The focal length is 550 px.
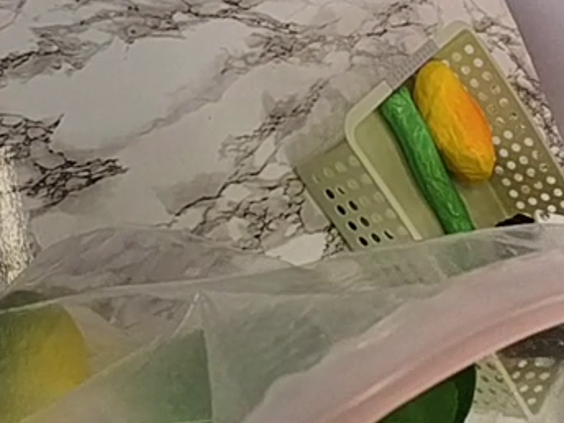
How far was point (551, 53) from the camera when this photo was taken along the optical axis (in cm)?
66.9

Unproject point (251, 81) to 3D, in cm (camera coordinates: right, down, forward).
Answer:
(-2.3, -10.4, 43.2)

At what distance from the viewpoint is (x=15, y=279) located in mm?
312

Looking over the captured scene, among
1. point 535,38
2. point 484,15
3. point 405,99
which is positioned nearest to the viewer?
point 405,99

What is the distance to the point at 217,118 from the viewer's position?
40.9 centimetres

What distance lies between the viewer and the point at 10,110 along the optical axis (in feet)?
1.089

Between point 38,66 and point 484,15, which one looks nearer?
point 38,66

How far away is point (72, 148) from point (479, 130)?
1.133 feet

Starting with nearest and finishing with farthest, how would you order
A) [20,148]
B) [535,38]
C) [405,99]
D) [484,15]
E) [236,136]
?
[20,148] → [236,136] → [405,99] → [484,15] → [535,38]

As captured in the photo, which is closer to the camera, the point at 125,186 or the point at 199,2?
the point at 125,186

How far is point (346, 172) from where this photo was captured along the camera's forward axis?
384 mm

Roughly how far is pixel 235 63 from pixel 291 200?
4.64 inches

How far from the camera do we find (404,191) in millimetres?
481

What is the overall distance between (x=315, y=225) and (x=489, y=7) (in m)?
0.424

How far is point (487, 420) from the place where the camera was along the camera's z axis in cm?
47.4

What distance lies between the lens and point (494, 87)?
480mm

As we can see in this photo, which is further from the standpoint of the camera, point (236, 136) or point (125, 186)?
point (236, 136)

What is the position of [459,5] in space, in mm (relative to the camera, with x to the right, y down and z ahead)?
(217, -242, 611)

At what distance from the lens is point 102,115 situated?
1.196ft

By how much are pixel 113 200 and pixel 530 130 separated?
0.373 meters

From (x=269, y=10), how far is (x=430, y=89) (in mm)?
158

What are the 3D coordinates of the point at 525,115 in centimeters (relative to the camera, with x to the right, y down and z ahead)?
(22.6, -8.6, 47.5)

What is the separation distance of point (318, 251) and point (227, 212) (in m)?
0.081
